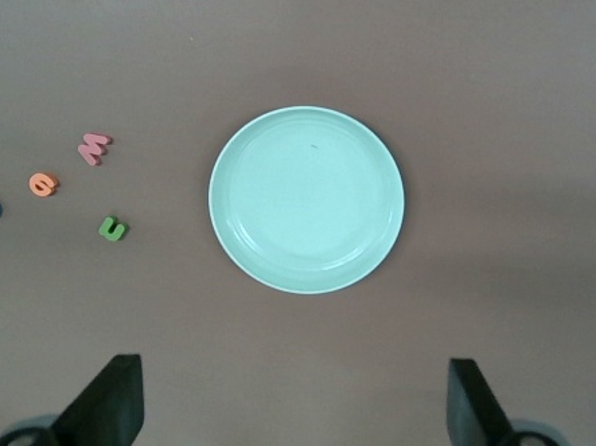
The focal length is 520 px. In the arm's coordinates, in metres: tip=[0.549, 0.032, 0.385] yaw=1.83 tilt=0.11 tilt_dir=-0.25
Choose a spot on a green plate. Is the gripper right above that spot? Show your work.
Green plate: pixel (306, 200)
Where the gripper would land: (339, 161)
Offset right in the image ≈ -0.036 m
Offset up in the image ≈ -0.042 m
Image right, in the arm's axes = (cos(yaw), sin(yaw)) = (cos(1.83), sin(1.83)) = (-0.256, 0.967)
Image up, in the arm's axes = (-sin(yaw), cos(yaw)) = (-0.967, -0.256)
Move = offset right × image right + offset up × image up = -0.036 × (-0.256, 0.967) + (-0.042) × (-0.967, -0.256) = (0.050, -0.024) m
Target = tip + move = (0.549, 0.032) + (0.050, -0.024) = (0.599, 0.008) m
Length of the move = √(0.050² + (-0.024)²) = 0.055 m
Lined up (within 0.02 m)? 0.055 ≥ 0.02, so no
